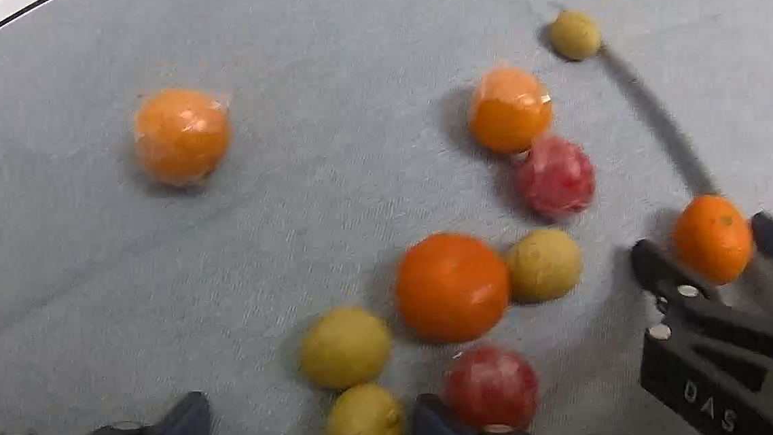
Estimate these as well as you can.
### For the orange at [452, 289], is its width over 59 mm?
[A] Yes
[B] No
B

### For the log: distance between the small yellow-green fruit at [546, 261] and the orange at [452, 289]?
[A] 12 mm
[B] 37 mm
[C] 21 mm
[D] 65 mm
B

